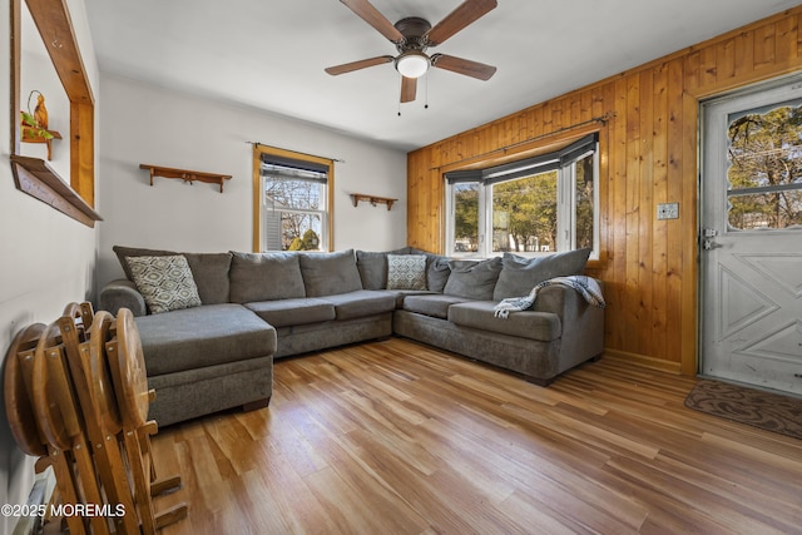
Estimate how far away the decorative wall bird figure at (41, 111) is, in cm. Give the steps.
Opposite edges: (41, 93), (41, 128)
Real size ≈ 20.0 cm
Size in the image = 128 - 93 = 35 px
Focal length ≈ 330 px
Depth = focal length · real size / size in the image = 330 · 20.0 / 35 = 188.6 cm
